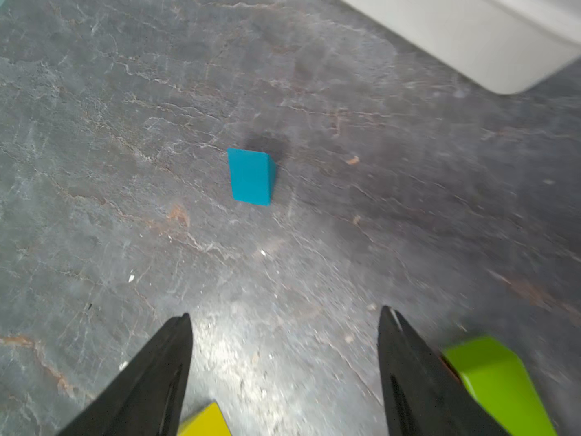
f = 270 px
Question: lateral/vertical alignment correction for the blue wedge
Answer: left by 1.9cm / up by 0.7cm

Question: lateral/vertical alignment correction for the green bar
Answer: right by 11.3cm / down by 5.6cm

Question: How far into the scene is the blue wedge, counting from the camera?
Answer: 19.1cm

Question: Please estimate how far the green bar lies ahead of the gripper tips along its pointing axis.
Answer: 2.1cm

